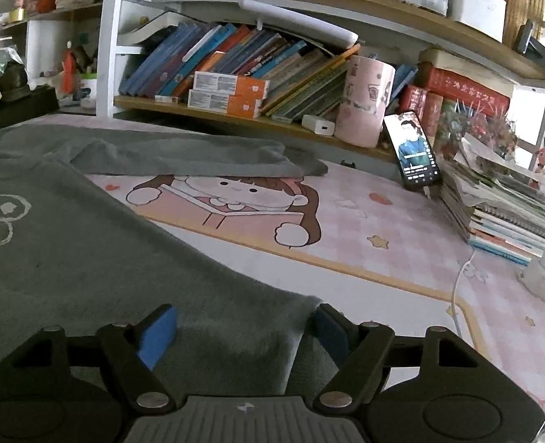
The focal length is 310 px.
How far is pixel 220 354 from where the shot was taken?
0.406 feet

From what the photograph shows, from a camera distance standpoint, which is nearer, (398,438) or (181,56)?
(398,438)

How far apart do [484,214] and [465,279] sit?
0.398ft

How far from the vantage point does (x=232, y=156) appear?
0.436m

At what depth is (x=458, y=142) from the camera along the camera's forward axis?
51.8 centimetres

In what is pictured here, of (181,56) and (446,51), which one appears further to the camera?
(181,56)

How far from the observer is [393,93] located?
54.5cm

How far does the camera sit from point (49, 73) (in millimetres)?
722

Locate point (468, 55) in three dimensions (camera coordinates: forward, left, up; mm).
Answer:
(497, -428, 355)

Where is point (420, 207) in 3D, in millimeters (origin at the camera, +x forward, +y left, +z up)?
(442, -230, 23)

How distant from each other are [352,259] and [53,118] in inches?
28.60

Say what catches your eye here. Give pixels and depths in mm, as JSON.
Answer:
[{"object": "pink cup", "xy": [367, 102], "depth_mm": 499}, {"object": "propped phone", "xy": [412, 150], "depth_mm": 522}, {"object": "pink cartoon desk mat", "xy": [379, 225], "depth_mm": 355}]

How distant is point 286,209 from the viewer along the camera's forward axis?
0.341 meters

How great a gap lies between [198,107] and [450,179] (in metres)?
0.488

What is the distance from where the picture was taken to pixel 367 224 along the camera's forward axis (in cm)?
35.1

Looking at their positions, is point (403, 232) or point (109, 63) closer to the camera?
point (403, 232)

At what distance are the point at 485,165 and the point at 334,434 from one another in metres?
0.461

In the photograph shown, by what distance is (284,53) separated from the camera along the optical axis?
55.9 cm
